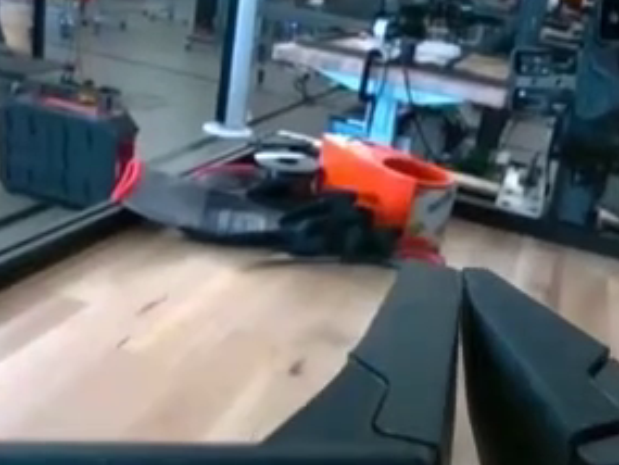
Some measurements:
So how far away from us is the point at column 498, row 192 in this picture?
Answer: 80.6 centimeters
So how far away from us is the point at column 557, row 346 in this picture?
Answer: 7.4 centimeters
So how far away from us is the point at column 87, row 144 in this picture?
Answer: 324.2 centimeters
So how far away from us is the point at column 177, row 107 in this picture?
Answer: 411.3 centimeters
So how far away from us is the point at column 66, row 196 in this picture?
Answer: 336.6 centimeters
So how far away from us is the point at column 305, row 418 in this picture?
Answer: 6.3 centimeters
